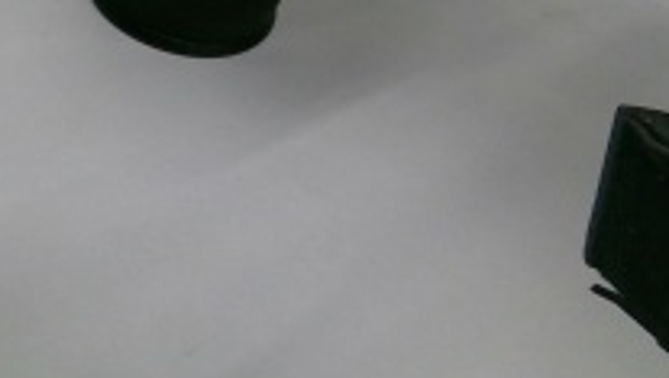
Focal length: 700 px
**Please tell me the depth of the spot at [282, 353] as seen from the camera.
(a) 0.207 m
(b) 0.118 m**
(a) 0.207 m

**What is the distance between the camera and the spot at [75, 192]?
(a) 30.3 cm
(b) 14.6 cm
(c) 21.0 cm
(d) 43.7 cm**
(c) 21.0 cm

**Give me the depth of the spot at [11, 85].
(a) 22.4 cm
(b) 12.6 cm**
(a) 22.4 cm

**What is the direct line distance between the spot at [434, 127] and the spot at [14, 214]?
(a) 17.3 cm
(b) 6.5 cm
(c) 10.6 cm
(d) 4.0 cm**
(a) 17.3 cm

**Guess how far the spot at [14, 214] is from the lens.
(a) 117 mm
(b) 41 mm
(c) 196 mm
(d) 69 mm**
(c) 196 mm

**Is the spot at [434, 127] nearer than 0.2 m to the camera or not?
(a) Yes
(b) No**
(b) No

